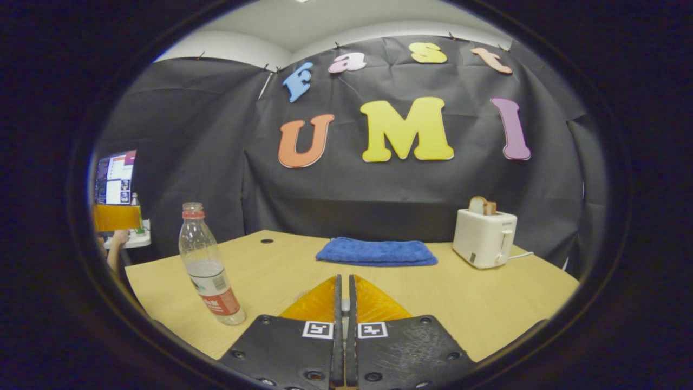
Q: Which one is closer up, the spot at (489, 206) or the spot at (339, 160)?
A: spot at (489, 206)
Q: In this picture, how far from the camera is the spot at (453, 256)? I need it in cm. Leave out the unit.
A: 47.8
Q: What's the camera's distance to the spot at (358, 181)? I need it in cm. Leave out the unit.
A: 70.2
Q: Compare the depth of the spot at (432, 298) and the spot at (489, 251). Which is farther?
A: spot at (489, 251)
Q: Is the spot at (426, 217) nearer than 130 cm to the camera or not?
A: yep
Q: Length of the straight line joining the spot at (489, 251) and the spot at (453, 256)? I need it in cm. Leave out the unit.
A: 15.7
